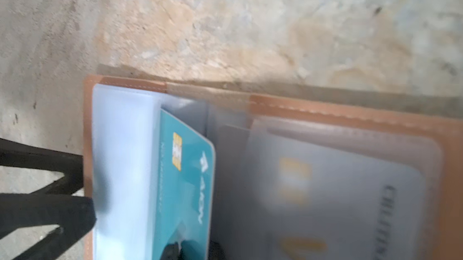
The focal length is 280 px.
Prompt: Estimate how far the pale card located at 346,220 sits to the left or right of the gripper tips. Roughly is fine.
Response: right 0.04 m

